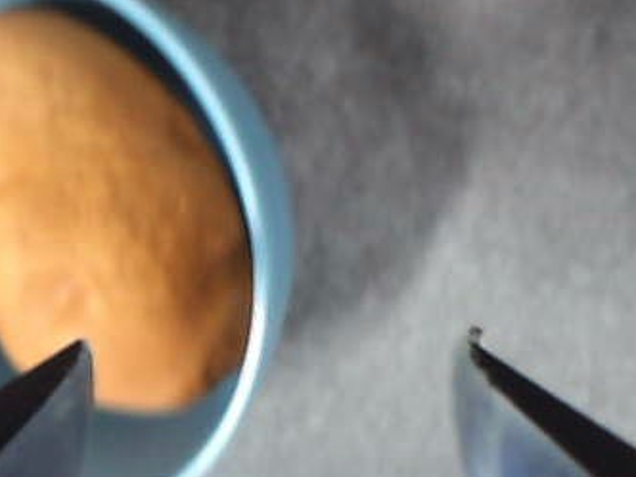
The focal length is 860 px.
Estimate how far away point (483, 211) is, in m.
0.195
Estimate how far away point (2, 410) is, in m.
0.104
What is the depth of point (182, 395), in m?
0.178
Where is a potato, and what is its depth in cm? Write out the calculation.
Pixel: (90, 211)
Endpoints: (11, 13), (171, 409)
Size in the image = sqrt((171 - 11)**2 + (409 - 13)**2) = 427 px
Physical size ~ 8.8 cm
Distance from the camera = focal length * physical size / size in the image = 860 * 8.8 / 427 = 17.7 cm
